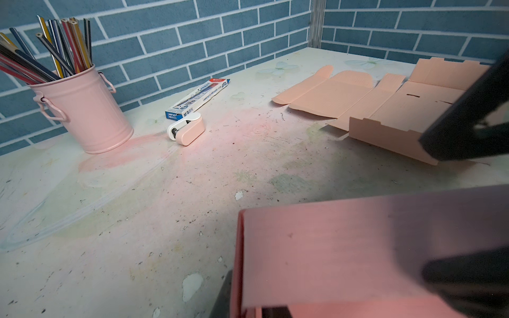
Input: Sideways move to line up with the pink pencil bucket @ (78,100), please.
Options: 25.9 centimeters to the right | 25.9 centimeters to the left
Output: 25.9 centimeters to the left
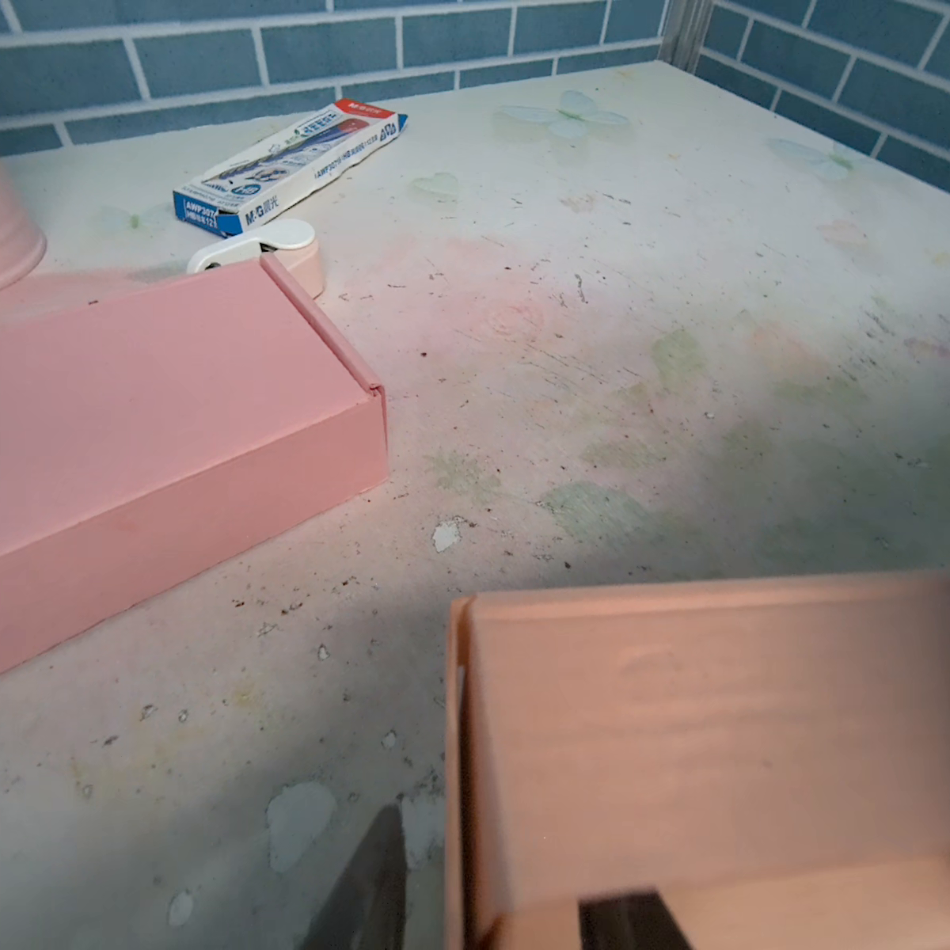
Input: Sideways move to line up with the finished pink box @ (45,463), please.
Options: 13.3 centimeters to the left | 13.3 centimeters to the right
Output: 13.3 centimeters to the left
